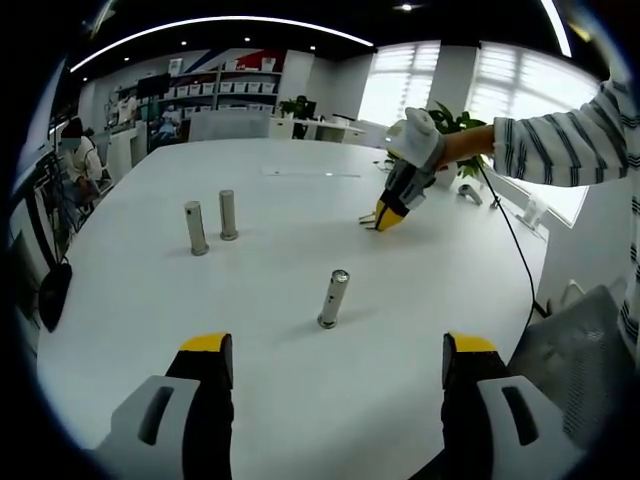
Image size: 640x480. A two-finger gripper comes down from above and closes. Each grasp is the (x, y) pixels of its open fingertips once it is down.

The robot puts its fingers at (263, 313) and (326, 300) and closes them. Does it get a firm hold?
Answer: No

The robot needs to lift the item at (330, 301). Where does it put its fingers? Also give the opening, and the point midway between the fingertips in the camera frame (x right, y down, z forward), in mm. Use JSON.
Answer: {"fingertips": [[315, 307], [349, 293]], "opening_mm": 36, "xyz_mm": [-1, 47, 175]}

